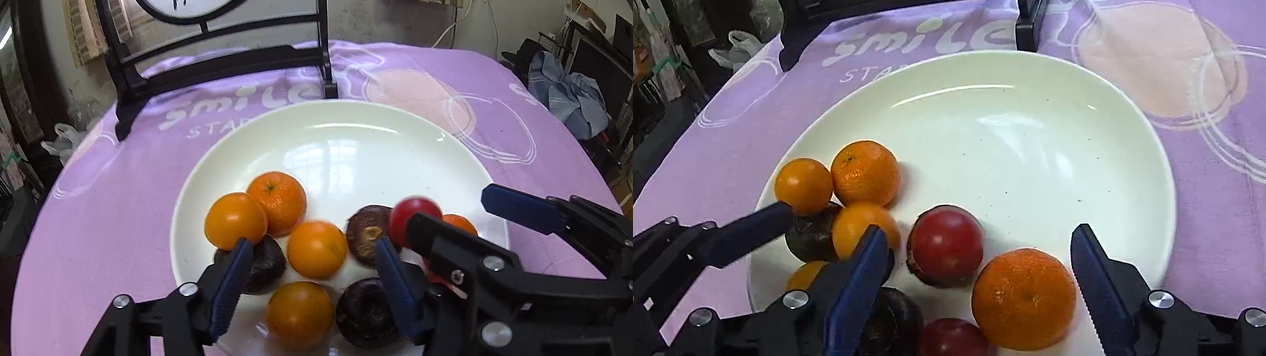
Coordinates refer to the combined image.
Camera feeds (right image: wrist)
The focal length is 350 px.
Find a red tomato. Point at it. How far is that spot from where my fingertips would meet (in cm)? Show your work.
Where the fingertips would meet: at (983, 237), depth ≈ 12.9 cm
Red tomato: at (948, 246), depth ≈ 15.7 cm
Forward = object depth − fingertip depth = 15.7 − 12.9 = 2.8 cm
Right of the fingertips ≈ -1.6 cm
Down from the fingertips ≈ 1.3 cm
Straight-line distance = √(forward² + right² + down²) = √(2.8² + (-1.6)² + 1.3²) = 3.5 cm
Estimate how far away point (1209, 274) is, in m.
0.142
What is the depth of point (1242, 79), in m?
0.213
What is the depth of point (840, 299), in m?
0.078
